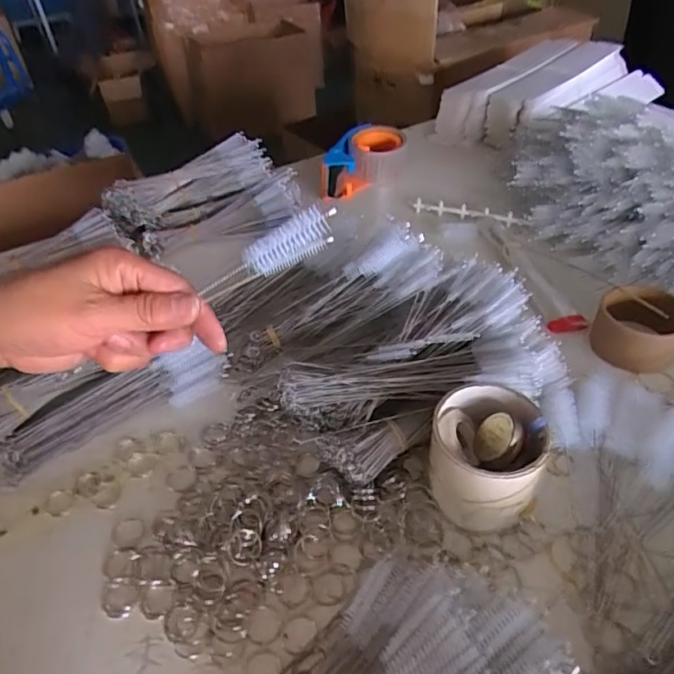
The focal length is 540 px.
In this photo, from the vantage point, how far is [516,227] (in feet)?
2.305

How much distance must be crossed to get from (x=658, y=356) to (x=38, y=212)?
123.3 cm

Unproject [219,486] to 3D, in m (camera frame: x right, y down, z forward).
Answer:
(-0.097, 0.124, 0.446)

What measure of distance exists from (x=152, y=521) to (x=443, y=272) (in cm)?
32.6

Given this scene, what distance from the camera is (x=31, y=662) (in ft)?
1.186

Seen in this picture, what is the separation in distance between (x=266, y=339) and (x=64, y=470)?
0.695ft

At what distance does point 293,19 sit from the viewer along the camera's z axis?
243.8cm

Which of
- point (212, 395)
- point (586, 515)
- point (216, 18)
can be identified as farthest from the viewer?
point (216, 18)

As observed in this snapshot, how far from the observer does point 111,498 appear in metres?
0.447

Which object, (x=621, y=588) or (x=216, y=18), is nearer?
(x=621, y=588)

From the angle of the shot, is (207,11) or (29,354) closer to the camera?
(29,354)

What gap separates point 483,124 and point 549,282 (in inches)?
13.36

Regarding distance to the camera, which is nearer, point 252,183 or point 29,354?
point 29,354

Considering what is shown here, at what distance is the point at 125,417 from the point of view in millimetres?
500

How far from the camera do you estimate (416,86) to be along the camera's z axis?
1.128 meters

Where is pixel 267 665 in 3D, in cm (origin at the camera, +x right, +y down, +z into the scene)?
(-4.5, 21.4, 35.2)

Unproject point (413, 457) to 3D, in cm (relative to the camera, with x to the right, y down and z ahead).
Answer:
(6.5, 10.2, 45.3)

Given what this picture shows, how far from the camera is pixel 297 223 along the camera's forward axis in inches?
10.86

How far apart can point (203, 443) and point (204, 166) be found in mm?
422

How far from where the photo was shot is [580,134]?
1.989ft

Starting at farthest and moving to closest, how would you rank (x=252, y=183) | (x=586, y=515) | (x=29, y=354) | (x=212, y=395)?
(x=252, y=183), (x=212, y=395), (x=586, y=515), (x=29, y=354)

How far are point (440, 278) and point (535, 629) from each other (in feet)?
0.943

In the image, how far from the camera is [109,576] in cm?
39.8
